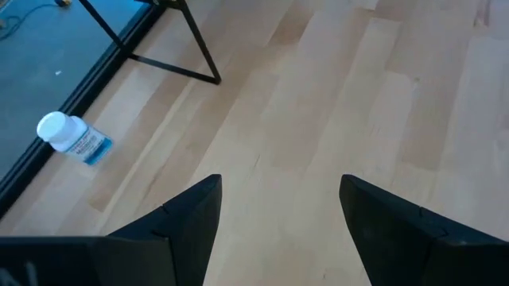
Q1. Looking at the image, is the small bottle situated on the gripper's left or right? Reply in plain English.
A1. The small bottle lies to the gripper's left.

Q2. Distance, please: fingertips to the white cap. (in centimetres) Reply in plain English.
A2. The white cap is located 34.6 centimeters from the end effector's fingertips.

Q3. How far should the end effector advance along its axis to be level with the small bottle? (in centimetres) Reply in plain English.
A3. Measured along the approach axis, the fingertips are short of the small bottle by 22.5 centimeters.

